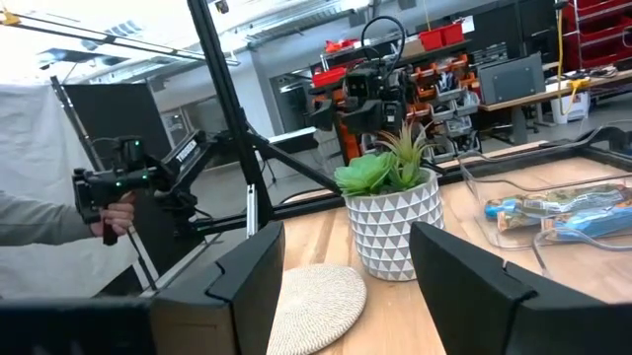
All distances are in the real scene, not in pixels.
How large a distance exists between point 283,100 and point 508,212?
478.9 cm

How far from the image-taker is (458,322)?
0.077 meters

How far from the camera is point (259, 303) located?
0.242ft

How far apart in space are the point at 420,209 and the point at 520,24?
15.937 feet

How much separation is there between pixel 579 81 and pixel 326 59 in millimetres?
3078

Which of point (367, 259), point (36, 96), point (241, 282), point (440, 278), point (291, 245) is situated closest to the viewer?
point (241, 282)

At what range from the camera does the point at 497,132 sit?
12.953 feet

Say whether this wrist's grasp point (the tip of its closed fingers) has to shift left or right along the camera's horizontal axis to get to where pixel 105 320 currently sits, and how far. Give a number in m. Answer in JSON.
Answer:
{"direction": "left", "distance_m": 0.034}

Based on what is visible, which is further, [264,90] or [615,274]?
[264,90]

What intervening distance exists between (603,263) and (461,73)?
6.910 ft

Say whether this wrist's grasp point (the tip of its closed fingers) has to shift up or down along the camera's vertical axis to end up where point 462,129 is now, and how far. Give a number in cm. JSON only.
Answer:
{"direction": "up", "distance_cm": 36.3}

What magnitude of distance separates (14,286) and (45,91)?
128.1cm

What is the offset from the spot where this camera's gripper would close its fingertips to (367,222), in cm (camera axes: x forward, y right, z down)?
(31.0, 5.5, 3.7)

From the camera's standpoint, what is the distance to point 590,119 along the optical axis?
3.407 meters

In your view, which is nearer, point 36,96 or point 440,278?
point 440,278

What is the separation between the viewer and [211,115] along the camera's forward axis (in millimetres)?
4862

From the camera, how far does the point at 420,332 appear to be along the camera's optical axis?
12.96 inches

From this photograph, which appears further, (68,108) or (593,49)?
(593,49)

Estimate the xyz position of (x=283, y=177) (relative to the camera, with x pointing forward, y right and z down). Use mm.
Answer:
(5084, -537, -33)

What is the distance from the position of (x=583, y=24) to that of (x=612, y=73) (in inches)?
83.42

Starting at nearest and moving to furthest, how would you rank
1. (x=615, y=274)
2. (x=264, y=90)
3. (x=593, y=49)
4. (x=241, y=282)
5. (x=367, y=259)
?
1. (x=241, y=282)
2. (x=615, y=274)
3. (x=367, y=259)
4. (x=593, y=49)
5. (x=264, y=90)

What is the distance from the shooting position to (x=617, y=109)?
346.2 cm

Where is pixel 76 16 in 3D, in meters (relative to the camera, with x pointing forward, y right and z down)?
(2.944, -2.255, -1.534)

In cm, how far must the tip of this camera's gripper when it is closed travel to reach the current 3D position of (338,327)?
29.4

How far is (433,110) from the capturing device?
7.317 ft

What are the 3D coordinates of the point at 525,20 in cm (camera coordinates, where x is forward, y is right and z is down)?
(402.0, 265.9, -204.5)

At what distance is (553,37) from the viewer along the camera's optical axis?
3.928 metres
